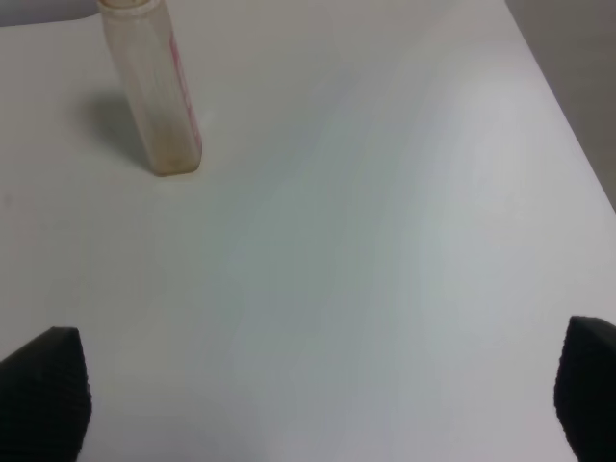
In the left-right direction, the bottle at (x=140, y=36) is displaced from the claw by 106 millimeters left.
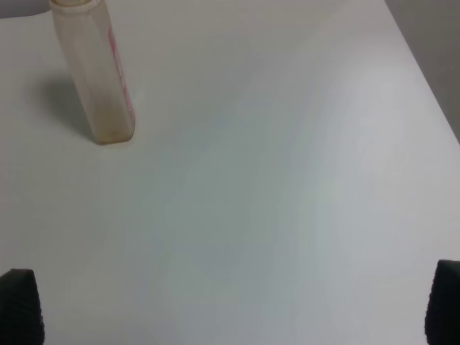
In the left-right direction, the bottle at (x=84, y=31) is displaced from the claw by 107 millimeters left.
